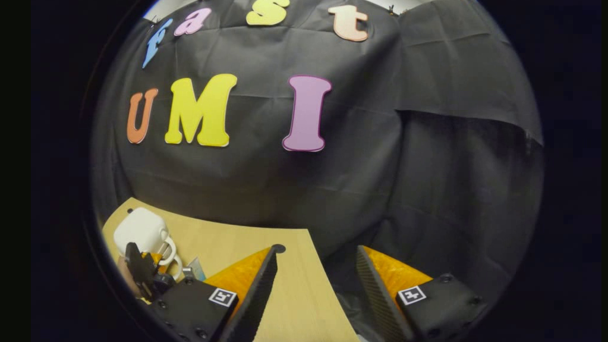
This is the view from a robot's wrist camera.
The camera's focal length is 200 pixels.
Q1. Depth of the point at (340, 69) from the viewer? Use a full sentence.
A1. The depth of the point at (340, 69) is 72.8 centimeters.

Q2. Compute the depth of the point at (157, 128) in camera coordinates. Use a full sentence.
A2. The camera depth at the point at (157, 128) is 66.1 centimeters.

Q3. The point at (462, 203) nearer to the lens than the point at (409, 75)? Yes or no?
A3. Yes

Q4. does the point at (299, 110) exceed 50 centimeters in distance from the camera
Yes or no?
A4. Yes

